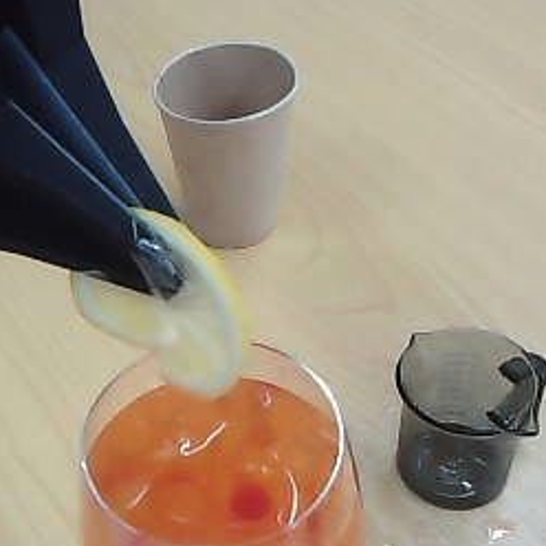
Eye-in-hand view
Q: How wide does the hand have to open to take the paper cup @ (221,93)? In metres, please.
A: 0.061 metres
